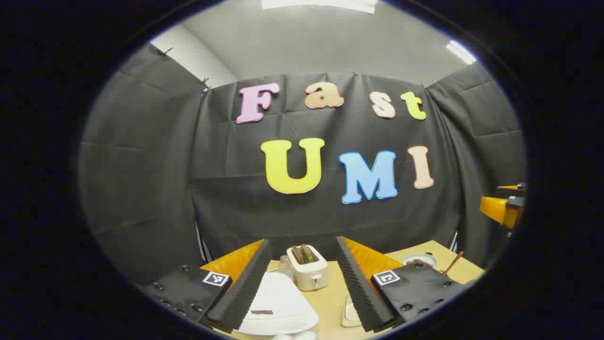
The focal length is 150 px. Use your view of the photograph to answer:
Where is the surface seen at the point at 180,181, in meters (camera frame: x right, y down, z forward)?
(-0.749, 0.068, 0.704)

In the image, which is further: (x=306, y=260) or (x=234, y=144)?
(x=234, y=144)

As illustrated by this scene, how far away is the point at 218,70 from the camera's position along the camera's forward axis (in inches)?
61.34

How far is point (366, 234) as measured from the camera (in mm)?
763

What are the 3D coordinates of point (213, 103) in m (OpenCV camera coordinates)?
(-0.658, -0.584, 0.881)

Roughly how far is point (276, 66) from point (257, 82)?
4.919 feet

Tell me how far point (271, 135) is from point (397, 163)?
79.5 cm

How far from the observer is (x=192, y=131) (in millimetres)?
814

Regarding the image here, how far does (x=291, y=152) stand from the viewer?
0.838m

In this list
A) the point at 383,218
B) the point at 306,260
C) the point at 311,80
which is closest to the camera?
the point at 306,260

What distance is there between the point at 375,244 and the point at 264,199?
29.43 inches

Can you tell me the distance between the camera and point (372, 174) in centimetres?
80.0

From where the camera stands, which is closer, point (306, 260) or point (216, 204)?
point (306, 260)

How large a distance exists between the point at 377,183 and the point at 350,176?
17.3cm

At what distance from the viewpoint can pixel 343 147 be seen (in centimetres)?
82.6

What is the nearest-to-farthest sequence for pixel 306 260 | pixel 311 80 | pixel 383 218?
pixel 306 260
pixel 383 218
pixel 311 80

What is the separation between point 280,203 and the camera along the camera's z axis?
80.2 cm

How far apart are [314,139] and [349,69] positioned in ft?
6.428

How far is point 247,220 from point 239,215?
0.200 feet

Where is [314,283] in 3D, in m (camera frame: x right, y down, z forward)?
(0.052, 0.497, 0.434)

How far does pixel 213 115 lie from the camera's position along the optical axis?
867mm

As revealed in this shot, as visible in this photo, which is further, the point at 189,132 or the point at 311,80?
the point at 311,80

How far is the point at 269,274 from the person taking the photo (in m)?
0.415
